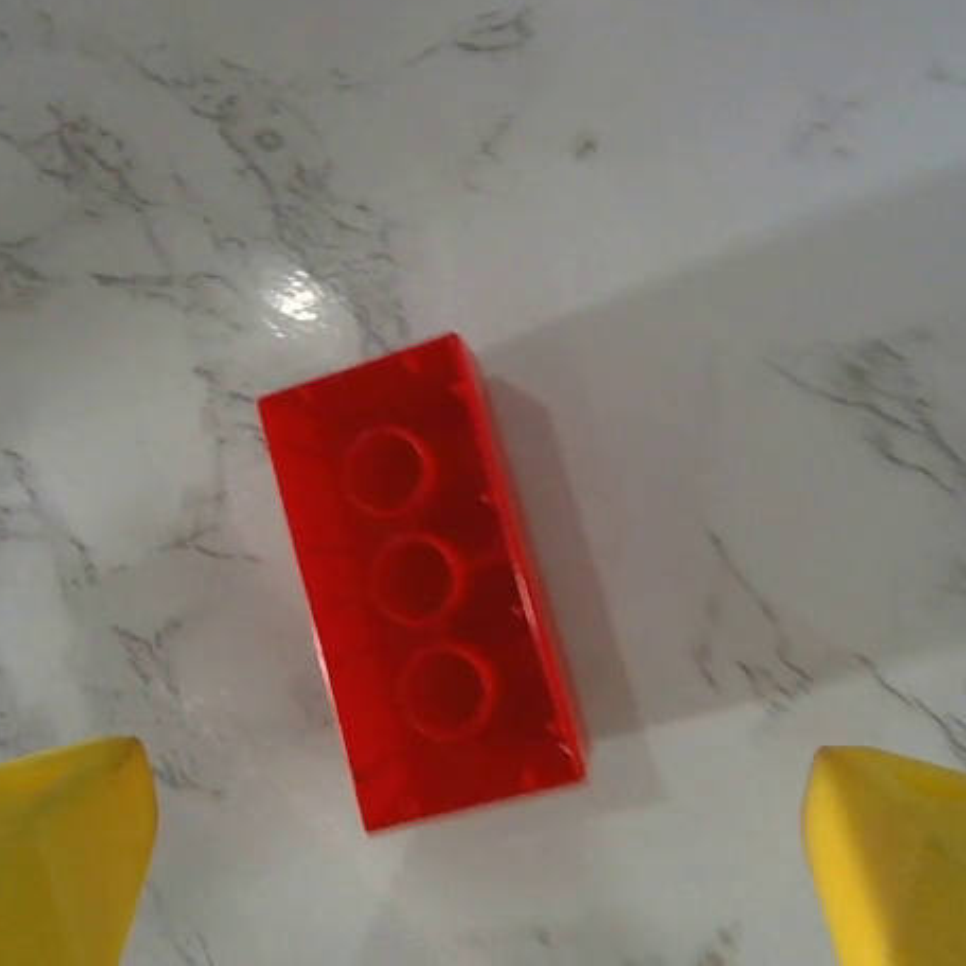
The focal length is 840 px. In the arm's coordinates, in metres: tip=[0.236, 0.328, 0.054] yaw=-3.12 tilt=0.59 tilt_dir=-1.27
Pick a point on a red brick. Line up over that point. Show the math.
Red brick: pixel (422, 581)
Where the gripper would land: (506, 752)
Error right in the picture ≈ -0.012 m
Error up in the picture ≈ 0.022 m
Picture right, in the arm's axes = (cos(yaw), sin(yaw)) = (cos(-3.12), sin(-3.12)) = (-1.000, -0.022)
Picture up, in the arm's axes = (-sin(yaw), cos(yaw)) = (0.022, -1.000)
Move = error right · picture right + error up · picture up = -0.012 · (-1.000, -0.022) + 0.022 · (0.022, -1.000) = (0.012, -0.022) m
Goal = tip + move = (0.236, 0.328) + (0.012, -0.022) = (0.248, 0.306) m
Length of the move = √(0.012² + (-0.022)²) = 0.025 m
Already lined up (within 0.02 m)? 0.025 ≥ 0.02, so no
